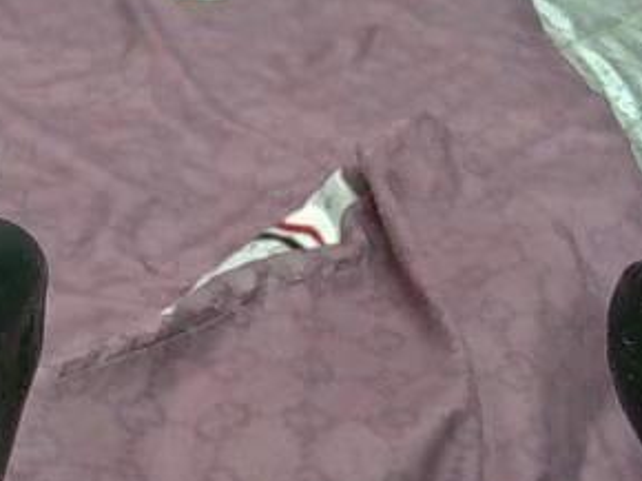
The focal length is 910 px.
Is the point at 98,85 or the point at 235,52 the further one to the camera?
the point at 235,52

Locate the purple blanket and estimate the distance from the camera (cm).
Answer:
(222, 94), 49.6 cm

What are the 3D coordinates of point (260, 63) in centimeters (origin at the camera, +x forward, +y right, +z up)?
(53.8, -3.8, 10.6)

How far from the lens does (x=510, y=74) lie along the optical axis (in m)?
0.578

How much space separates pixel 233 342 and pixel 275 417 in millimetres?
34

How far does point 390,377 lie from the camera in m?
0.280

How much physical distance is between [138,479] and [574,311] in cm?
18.1

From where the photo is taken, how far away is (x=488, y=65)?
0.588 meters

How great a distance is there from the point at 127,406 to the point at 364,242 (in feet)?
0.432

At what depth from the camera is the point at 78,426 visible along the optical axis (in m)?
0.239

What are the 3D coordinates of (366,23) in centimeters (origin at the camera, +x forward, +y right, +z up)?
(61.6, 3.0, 14.8)

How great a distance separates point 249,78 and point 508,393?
0.283 m

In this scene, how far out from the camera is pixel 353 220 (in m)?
0.370

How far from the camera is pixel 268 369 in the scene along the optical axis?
10.84 inches

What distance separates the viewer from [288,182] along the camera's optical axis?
437 mm

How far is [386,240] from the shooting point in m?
0.351

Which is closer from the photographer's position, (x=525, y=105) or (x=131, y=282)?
(x=131, y=282)

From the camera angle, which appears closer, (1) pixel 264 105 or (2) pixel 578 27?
(1) pixel 264 105
